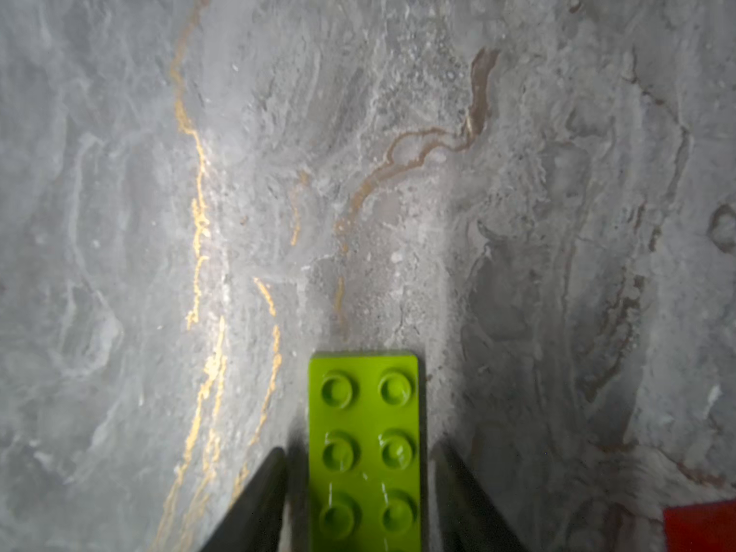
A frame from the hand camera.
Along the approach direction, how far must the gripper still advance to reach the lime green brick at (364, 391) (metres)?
0.009 m.
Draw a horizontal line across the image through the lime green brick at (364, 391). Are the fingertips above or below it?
Below.
